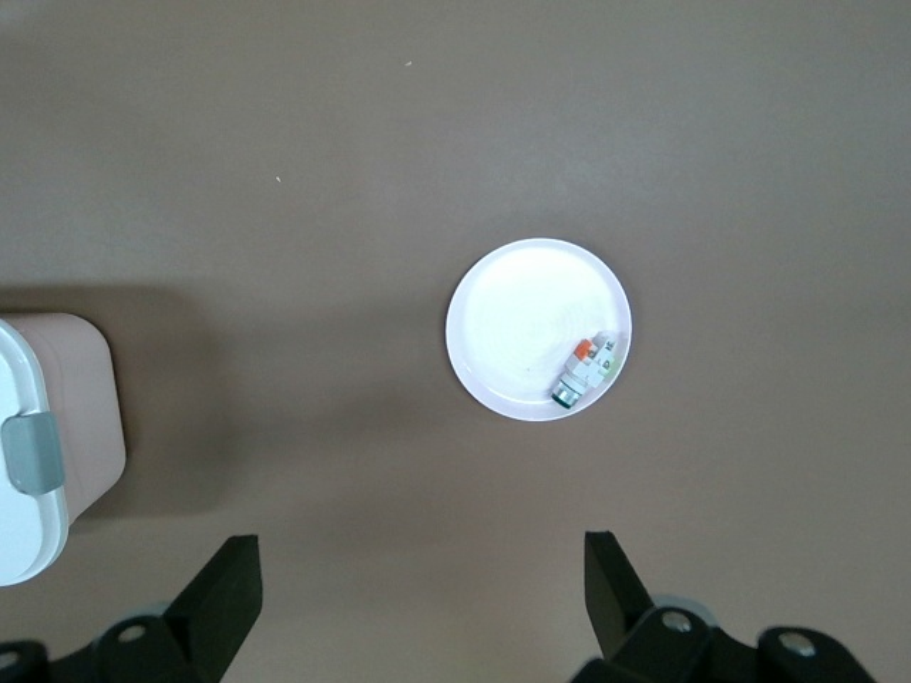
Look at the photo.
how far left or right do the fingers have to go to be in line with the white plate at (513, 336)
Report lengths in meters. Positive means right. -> 0.070
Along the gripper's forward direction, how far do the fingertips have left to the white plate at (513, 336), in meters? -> 0.406
